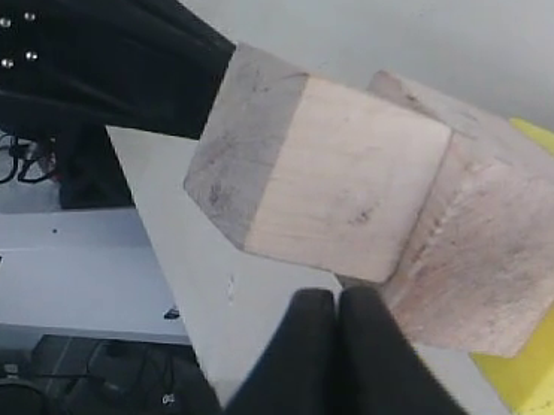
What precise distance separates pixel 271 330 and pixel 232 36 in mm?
332

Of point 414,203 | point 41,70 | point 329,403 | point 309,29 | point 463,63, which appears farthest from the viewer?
point 309,29

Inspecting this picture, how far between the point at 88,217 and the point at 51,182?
92mm

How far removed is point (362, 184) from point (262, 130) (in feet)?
0.08

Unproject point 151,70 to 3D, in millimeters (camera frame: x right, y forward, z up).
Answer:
(-38, 221, 41)

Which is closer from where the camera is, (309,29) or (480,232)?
(480,232)

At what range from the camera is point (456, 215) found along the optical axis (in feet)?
0.52

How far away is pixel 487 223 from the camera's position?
16.3cm

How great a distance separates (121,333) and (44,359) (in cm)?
162.7

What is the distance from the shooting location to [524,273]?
177 mm

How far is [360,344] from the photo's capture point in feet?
0.32

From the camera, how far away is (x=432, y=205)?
0.16m

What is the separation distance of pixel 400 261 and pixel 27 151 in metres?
1.27

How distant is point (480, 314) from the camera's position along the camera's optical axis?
178mm

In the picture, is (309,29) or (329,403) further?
(309,29)

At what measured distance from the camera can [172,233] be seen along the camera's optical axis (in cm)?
75.6

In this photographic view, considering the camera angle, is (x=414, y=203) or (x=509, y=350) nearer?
(x=414, y=203)

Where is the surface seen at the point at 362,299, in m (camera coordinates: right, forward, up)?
(0.013, 0.112, -0.014)

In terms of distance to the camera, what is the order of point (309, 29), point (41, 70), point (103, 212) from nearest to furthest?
point (41, 70), point (309, 29), point (103, 212)

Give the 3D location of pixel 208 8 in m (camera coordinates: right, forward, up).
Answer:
(-0.078, 0.827, 0.227)

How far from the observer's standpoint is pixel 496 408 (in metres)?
0.37

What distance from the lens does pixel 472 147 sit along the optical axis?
159 millimetres
